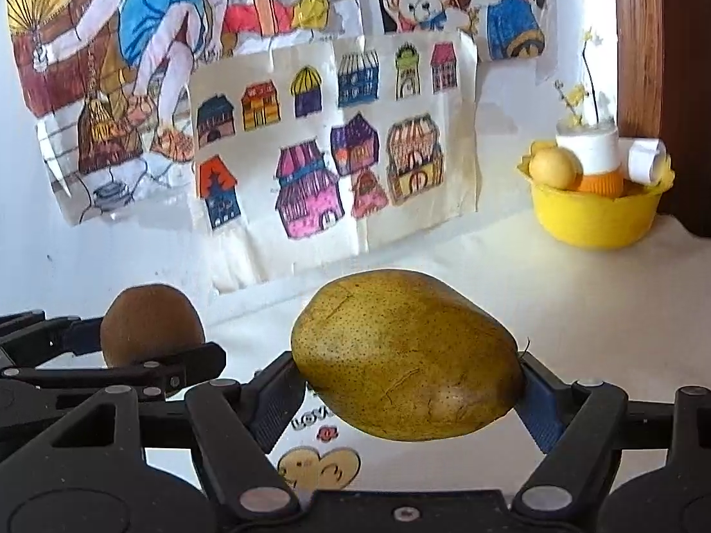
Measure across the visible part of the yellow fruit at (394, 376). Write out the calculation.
Real span ≈ 4.5 cm
Edges: (358, 428), (455, 291)
Span in pixels = √((455 - 358)² + (428 - 291)²) = 168 px
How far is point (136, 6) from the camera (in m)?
0.373
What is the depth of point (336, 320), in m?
0.123
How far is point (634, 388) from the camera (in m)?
0.399
